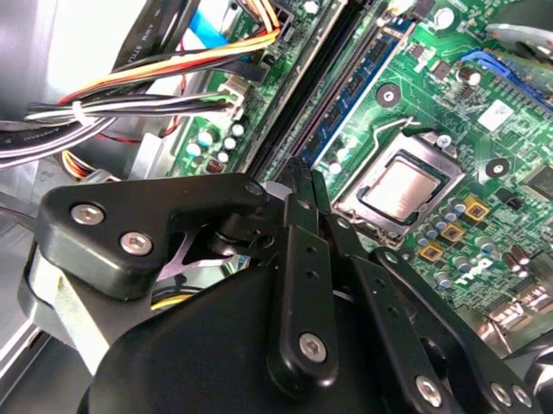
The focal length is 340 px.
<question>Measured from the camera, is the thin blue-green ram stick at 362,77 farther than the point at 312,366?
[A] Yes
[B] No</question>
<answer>[A]</answer>
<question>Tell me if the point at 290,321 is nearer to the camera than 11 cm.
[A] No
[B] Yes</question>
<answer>[B]</answer>
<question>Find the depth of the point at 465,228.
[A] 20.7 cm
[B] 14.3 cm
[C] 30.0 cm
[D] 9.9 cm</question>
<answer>[A]</answer>
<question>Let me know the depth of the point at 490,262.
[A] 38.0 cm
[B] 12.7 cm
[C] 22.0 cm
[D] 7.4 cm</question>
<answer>[C]</answer>
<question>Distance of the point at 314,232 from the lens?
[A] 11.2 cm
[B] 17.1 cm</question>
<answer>[A]</answer>
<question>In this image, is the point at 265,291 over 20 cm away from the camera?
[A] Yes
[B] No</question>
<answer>[B]</answer>
